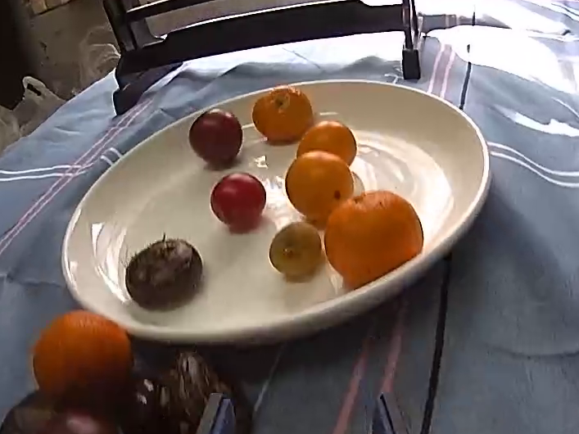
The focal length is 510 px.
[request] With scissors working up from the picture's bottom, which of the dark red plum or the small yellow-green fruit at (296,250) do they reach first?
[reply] the small yellow-green fruit
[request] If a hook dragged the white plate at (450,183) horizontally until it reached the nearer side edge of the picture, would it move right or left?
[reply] right
